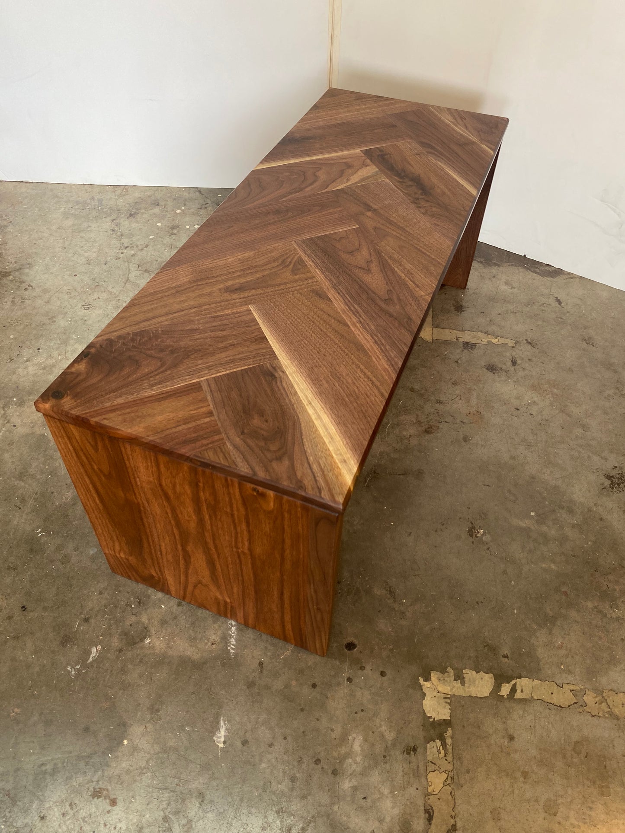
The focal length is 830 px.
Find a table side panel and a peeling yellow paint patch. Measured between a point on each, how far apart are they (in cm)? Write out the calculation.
Table side panel: pixel (208, 536), depth ≈ 127.6 cm
Peeling yellow paint patch: pixel (458, 335), depth ≈ 197.1 cm
Difference across the image ≈ 62.9 cm
Depth difference = 197.1 - 127.6 = 69.5 cm
Straight-line distance = sqrt(difference across the image^2 + depth difference^2) = sqrt(62.9^2 + 69.5^2) = 93.7 cm
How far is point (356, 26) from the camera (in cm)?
201.3
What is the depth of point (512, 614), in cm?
146.9
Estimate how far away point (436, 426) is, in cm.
175.7
